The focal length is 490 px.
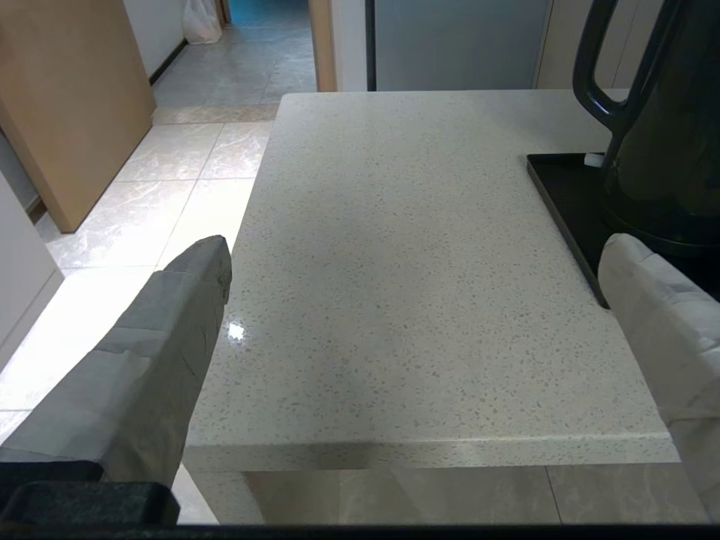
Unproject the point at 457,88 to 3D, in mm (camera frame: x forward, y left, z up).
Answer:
(1878, -377, 705)

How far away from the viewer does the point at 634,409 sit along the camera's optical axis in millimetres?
341

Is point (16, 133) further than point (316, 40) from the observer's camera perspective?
No

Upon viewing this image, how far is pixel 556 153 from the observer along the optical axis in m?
0.61

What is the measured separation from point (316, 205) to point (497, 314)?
24.6 centimetres

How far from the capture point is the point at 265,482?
15.93 inches

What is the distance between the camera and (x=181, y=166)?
2.35m

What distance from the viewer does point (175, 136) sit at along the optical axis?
8.481 ft

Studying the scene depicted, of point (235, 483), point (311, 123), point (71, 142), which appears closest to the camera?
point (235, 483)

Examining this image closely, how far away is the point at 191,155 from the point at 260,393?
89.91 inches

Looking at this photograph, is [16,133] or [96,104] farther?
[96,104]

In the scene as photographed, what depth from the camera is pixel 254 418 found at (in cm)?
35.9

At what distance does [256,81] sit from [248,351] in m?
3.06

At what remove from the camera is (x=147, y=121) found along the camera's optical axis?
2.64 metres

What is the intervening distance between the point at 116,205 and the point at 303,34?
2414mm

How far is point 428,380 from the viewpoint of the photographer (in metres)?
0.38

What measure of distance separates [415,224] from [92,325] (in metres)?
1.39

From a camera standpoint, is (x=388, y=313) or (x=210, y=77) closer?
(x=388, y=313)

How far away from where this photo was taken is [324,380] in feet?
1.25

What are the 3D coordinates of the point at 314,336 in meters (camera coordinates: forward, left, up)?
(0.418, 0.039, -0.057)

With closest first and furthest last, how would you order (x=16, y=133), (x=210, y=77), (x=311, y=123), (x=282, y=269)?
(x=282, y=269) < (x=311, y=123) < (x=16, y=133) < (x=210, y=77)

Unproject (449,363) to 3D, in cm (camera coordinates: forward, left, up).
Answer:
(38.7, -7.2, -7.5)

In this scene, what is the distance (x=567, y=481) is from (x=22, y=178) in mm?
2002
